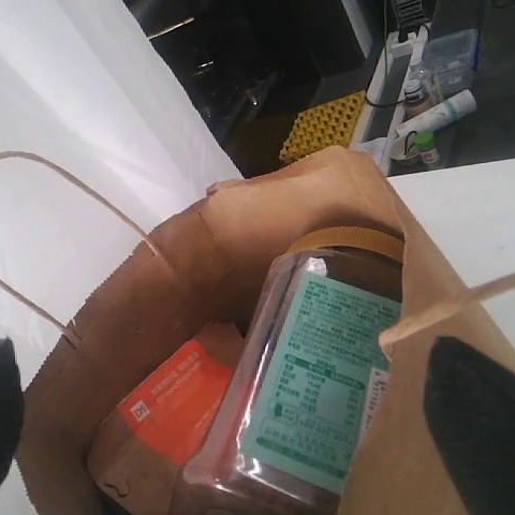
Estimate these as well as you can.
Question: Lateral shift needed to align the end effector with the bag at (144, 310)? A rough figure will do.
Answer: Left by 45 millimeters.

Question: From the TCP, which is closer: the teal label at (315, 376) or the brown orange-labelled pouch at (181, 402)?
Answer: The teal label.

Question: Tell me how far into the scene the bag at (144, 310) sits, measured from the camera. A rough figure will do.
Answer: Approx. 311 millimeters.

